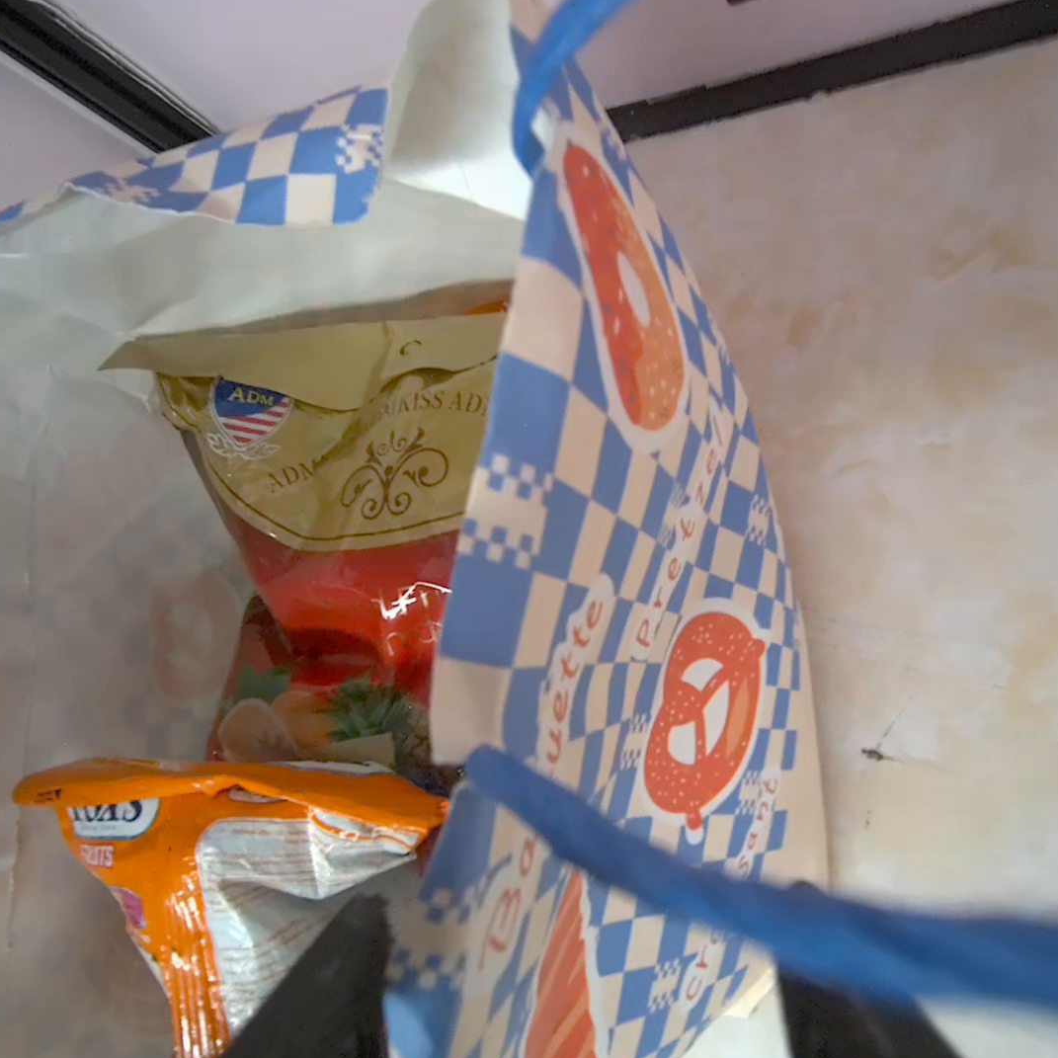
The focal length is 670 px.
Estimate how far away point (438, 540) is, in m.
0.206
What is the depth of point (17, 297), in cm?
19.7
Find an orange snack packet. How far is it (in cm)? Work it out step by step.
Location: (227, 851)
Opposite edges: (127, 924), (397, 777)
Span in pixels = √((397 - 127)² + (924 - 777)²) = 307 px
True span ≈ 8.1 cm
Depth = focal length · true span / span in pixels = 670 · 8.1 / 307 = 17.7 cm
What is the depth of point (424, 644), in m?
0.205
